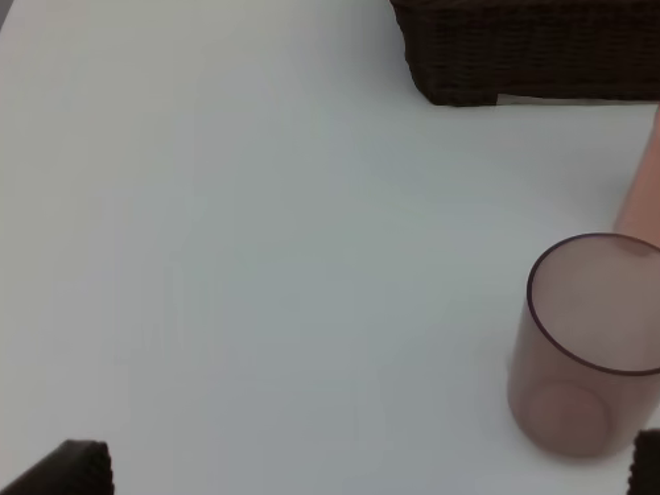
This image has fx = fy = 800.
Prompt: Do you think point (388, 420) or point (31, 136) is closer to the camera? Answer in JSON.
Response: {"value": "point (388, 420)"}

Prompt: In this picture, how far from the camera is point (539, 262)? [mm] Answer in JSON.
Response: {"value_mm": 339}

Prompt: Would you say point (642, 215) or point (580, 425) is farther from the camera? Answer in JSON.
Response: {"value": "point (642, 215)"}

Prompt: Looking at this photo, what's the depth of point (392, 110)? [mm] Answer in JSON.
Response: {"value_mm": 551}

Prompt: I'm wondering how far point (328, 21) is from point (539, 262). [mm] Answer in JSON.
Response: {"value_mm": 346}

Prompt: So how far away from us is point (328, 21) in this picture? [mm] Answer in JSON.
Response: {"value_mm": 620}

